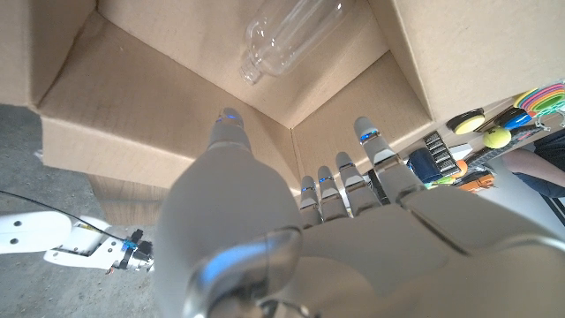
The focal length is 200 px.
Tell me how far into the scene the spot at pixel 122,196 sits, measured from the camera. Give it in cm. -> Approximately 52.0 centimetres.
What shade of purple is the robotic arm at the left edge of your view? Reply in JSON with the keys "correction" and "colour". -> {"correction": "The robotic arm at the left edge isn't purple.", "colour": "white"}
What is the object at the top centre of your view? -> It is a clear plastic bottle.
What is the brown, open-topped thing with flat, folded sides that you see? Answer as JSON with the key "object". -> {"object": "cardboard box"}
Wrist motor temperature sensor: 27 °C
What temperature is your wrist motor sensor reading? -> 27 °C
what depth is the bottle at pixel 287,35 at
Give it in cm. -> Approximately 24.7 centimetres.
